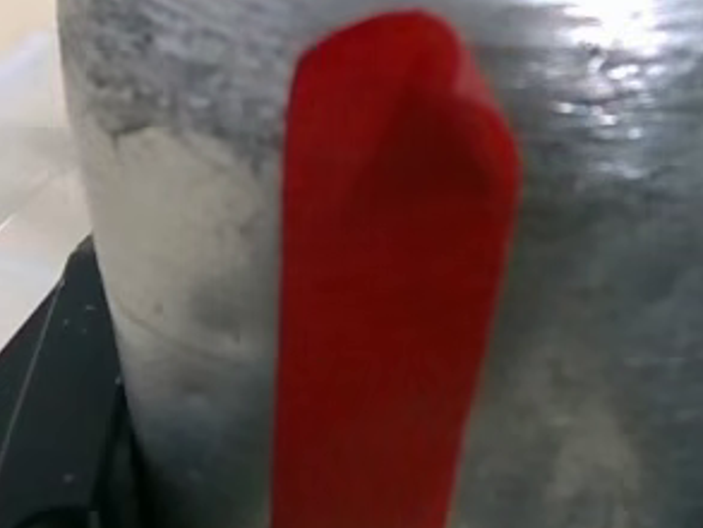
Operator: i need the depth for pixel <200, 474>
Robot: 6.1 centimeters.
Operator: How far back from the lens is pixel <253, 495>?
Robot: 5.9 centimeters.
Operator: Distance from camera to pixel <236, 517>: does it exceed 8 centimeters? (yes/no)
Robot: No.
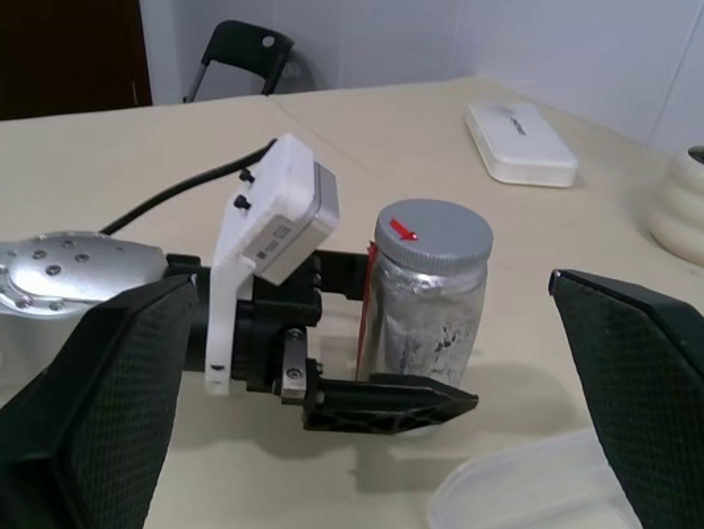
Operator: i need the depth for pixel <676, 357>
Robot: 6.9 centimeters.
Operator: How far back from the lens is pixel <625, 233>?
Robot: 46.6 centimeters.
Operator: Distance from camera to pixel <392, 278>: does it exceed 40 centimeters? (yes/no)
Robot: No.
